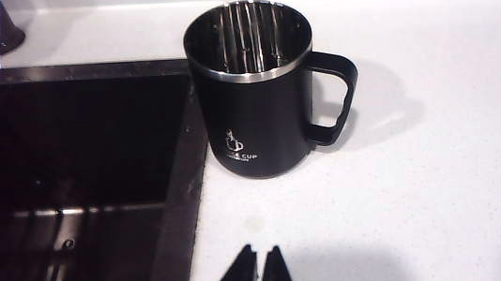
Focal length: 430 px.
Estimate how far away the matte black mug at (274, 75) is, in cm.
32.4
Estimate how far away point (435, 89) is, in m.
0.397
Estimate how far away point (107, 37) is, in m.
0.465
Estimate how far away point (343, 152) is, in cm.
34.6
